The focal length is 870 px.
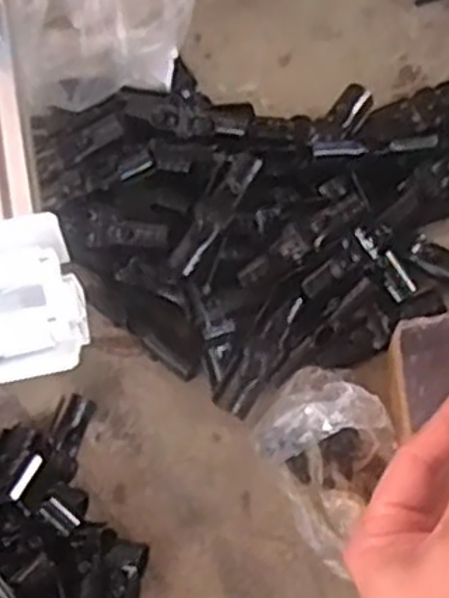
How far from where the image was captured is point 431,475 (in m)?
0.377

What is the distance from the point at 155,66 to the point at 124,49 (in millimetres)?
62

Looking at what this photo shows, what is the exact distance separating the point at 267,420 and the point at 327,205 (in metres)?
0.203

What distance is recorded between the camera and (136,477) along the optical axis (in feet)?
2.593

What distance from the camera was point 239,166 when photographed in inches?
32.43

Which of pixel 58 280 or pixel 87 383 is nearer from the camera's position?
pixel 58 280

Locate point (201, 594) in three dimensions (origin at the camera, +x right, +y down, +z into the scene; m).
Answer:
(-0.020, 0.257, 0.740)

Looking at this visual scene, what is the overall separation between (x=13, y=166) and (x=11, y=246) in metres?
0.117

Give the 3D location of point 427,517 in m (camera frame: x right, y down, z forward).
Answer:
(0.090, 0.097, 0.373)

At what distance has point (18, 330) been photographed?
0.650 m

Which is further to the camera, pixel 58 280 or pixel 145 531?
pixel 145 531

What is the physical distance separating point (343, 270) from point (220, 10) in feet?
1.219

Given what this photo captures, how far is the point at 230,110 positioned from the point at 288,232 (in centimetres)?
16.5

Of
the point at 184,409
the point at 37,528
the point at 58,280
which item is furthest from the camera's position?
the point at 184,409

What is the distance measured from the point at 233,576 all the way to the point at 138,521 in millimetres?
100

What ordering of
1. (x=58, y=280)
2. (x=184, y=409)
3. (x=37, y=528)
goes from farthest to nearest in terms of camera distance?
(x=184, y=409) > (x=37, y=528) > (x=58, y=280)

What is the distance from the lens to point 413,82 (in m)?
0.918

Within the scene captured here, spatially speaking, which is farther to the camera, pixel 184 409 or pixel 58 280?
pixel 184 409

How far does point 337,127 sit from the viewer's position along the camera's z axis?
2.803ft

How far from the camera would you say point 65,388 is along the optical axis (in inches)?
32.60

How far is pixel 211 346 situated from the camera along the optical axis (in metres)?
0.795

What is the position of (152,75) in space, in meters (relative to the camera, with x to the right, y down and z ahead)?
(-0.071, -0.224, 0.919)

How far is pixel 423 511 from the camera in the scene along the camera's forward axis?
37.4 centimetres
